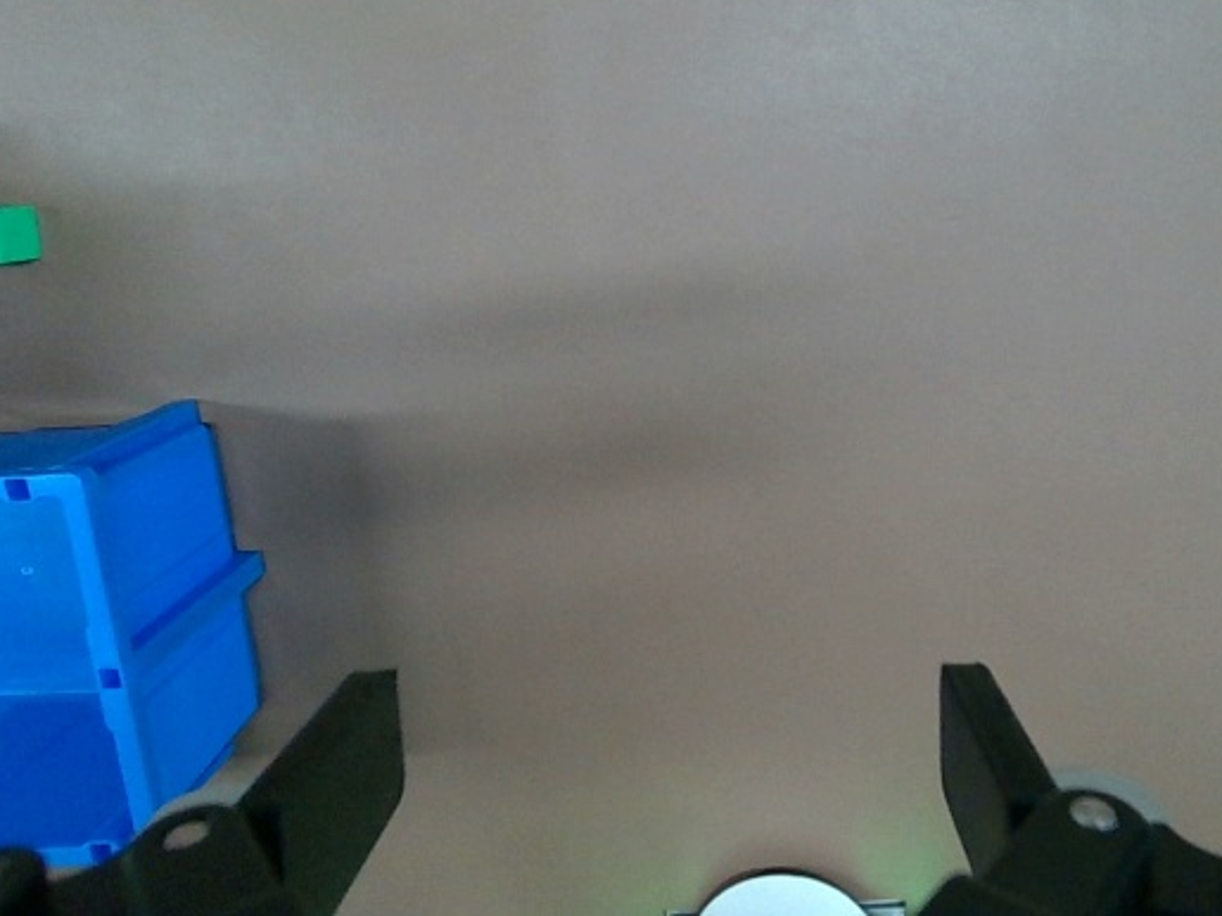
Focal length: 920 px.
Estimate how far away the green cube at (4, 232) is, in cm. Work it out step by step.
Physical span: about 3.8 cm
Edge pixels: (4, 205), (4, 264)
Span in pixels = 264 - 205 = 59 px
Distance = focal length * physical span / span in pixels = 920 * 3.8 / 59 = 59.3 cm
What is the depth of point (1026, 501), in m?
0.625
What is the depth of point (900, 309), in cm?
59.8
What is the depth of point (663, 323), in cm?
60.8
